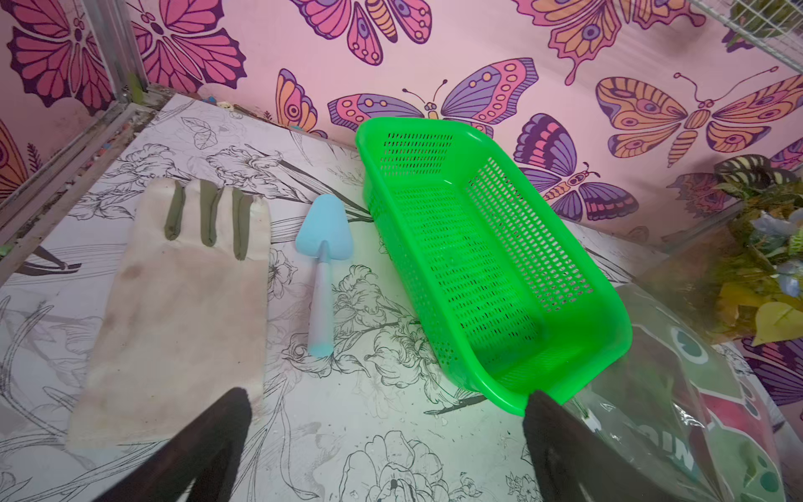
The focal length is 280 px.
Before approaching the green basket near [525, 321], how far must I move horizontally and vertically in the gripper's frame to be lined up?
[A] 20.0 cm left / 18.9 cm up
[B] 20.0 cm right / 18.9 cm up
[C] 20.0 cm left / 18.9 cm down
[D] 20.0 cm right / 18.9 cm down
D
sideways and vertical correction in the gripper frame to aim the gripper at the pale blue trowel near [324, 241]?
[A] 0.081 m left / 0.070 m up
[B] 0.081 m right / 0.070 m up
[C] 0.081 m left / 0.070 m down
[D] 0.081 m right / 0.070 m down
C
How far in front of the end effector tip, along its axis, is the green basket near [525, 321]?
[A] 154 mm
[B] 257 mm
B
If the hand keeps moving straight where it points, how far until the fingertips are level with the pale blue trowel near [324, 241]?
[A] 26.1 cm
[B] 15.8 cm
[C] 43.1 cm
A
